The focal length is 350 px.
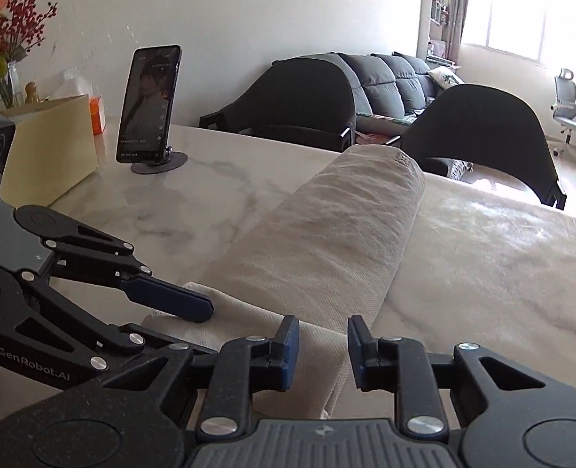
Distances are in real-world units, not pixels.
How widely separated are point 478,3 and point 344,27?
323.8 centimetres

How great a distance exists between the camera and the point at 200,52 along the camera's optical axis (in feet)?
3.517

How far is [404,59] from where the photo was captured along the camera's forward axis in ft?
8.597

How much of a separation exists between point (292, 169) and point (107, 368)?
0.376 meters

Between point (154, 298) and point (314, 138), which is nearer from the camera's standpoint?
point (154, 298)

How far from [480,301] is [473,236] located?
0.102 metres

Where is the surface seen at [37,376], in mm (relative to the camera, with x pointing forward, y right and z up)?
(107, -103, -56)

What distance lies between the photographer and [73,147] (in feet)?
1.330

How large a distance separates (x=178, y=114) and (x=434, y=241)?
1020 millimetres

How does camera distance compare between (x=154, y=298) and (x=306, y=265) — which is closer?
(x=154, y=298)

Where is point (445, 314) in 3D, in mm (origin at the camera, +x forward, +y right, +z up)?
(234, 114, -59)

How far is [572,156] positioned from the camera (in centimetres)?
318.9

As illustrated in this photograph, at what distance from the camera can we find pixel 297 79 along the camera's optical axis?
1175 mm

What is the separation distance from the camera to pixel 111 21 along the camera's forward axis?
2.423 ft

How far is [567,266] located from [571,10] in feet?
16.303

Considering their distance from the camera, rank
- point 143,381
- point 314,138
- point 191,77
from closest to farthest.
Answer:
1. point 143,381
2. point 191,77
3. point 314,138

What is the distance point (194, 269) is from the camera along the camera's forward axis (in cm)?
28.3

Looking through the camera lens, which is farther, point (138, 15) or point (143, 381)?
point (138, 15)

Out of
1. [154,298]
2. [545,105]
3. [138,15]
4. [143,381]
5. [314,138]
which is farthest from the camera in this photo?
[545,105]

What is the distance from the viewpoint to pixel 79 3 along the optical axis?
0.632m

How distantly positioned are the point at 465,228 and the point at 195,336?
0.935 ft

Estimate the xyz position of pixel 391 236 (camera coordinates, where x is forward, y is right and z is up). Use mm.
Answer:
(276, 83, -2)

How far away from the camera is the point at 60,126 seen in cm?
37.1
